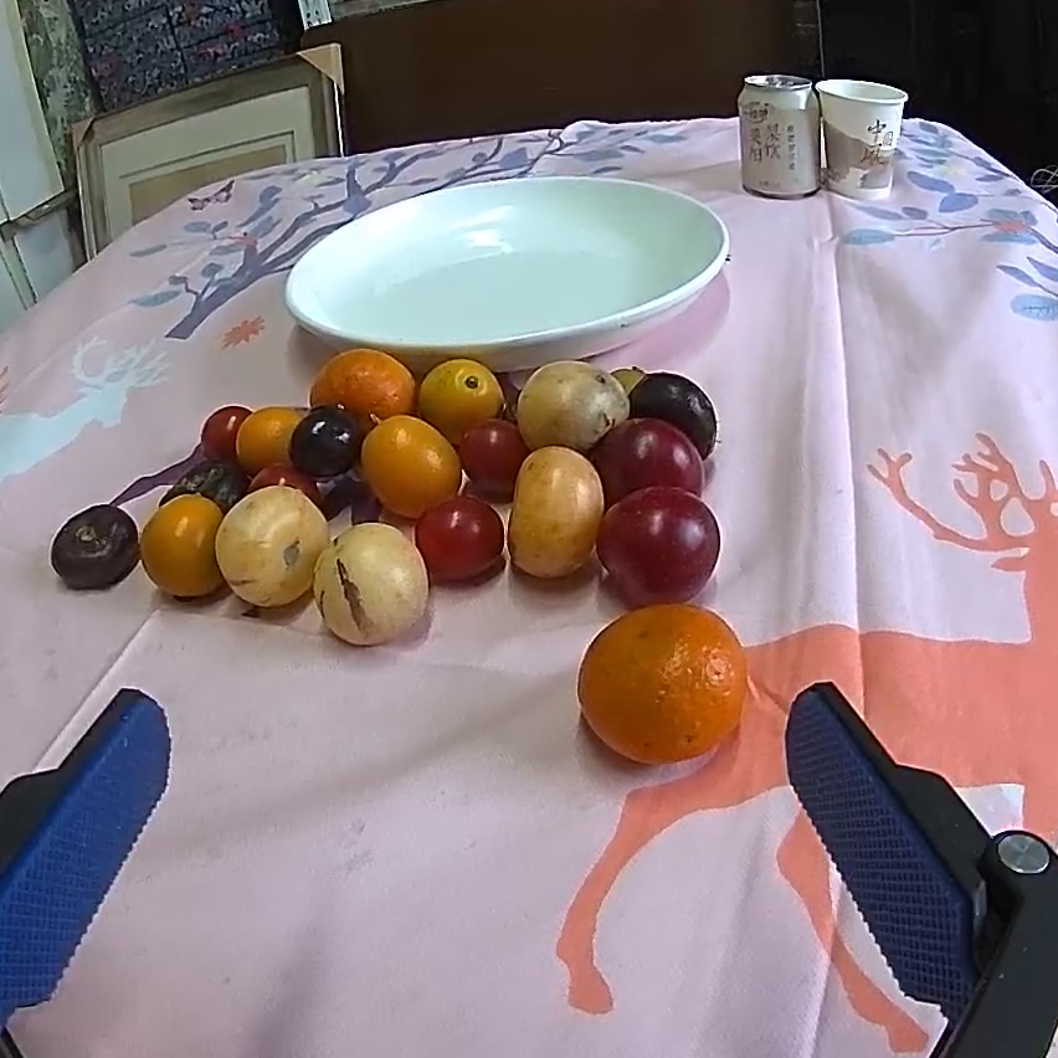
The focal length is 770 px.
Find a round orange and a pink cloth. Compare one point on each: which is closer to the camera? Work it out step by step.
Round orange: at (660, 687), depth ~ 17.9 cm
Pink cloth: at (322, 1018), depth ~ 14.8 cm
Comparison: 14.8 < 17.9
Answer: pink cloth
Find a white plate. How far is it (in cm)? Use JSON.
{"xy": [508, 272], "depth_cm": 45.7}
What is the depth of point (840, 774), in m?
0.091
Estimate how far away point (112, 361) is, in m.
0.472
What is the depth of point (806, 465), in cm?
28.1
